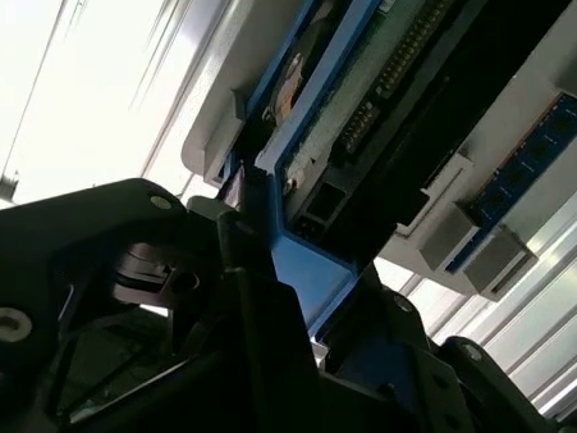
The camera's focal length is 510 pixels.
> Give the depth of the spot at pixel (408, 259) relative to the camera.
29.9 cm.
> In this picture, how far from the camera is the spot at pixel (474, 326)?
34.9 cm.
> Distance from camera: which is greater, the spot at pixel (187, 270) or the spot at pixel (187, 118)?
The spot at pixel (187, 118).
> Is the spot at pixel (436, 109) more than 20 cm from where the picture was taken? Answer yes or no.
No.
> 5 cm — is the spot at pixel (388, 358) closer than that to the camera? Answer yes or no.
No.
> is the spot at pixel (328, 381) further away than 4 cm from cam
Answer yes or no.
Yes.
